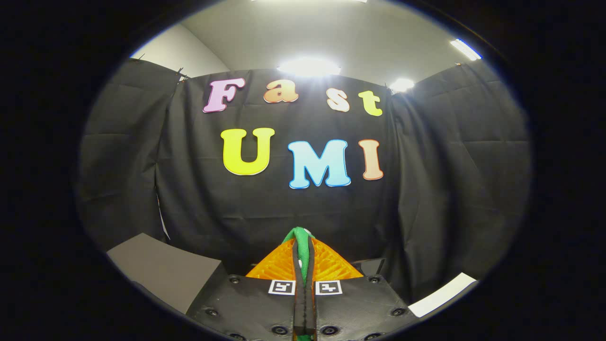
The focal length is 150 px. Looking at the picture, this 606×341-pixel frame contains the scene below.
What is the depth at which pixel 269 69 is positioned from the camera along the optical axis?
89.5 cm

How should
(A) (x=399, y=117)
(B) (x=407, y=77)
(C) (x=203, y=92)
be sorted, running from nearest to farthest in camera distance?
(C) (x=203, y=92) → (A) (x=399, y=117) → (B) (x=407, y=77)

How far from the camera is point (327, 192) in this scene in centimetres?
89.1

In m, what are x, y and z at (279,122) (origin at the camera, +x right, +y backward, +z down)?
(-0.171, -0.895, -0.389)

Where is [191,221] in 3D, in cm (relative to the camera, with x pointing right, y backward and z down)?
(-71.6, -72.9, 31.5)

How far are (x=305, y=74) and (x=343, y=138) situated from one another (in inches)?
25.83

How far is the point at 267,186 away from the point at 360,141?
0.67m

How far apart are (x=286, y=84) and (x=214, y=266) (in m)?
1.20

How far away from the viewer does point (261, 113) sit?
2.876 feet

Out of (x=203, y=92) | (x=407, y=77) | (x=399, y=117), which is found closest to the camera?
(x=203, y=92)

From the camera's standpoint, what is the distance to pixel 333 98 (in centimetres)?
95.3

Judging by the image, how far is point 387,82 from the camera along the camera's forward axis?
2.00 meters

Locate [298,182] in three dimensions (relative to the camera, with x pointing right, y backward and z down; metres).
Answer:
(-0.044, -0.872, 0.032)

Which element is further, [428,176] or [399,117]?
[399,117]

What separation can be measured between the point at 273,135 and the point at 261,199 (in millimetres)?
440

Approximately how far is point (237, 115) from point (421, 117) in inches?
49.47

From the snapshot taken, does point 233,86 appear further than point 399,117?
No

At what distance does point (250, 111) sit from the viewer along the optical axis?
0.86 m

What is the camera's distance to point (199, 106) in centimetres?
74.2

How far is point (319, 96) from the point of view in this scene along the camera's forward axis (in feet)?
3.06

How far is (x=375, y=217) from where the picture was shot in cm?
97.1

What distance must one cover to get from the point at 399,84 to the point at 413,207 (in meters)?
2.66
